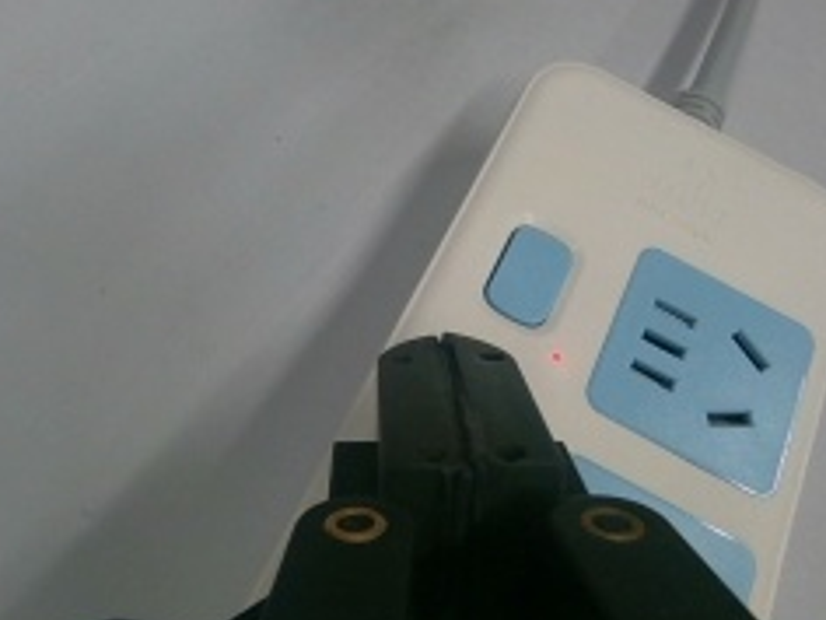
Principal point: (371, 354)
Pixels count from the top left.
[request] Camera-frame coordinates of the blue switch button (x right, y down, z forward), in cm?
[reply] (2.7, -1.4, 12.8)
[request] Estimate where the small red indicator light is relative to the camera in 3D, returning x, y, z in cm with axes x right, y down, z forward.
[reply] (3.0, 0.0, 12.4)
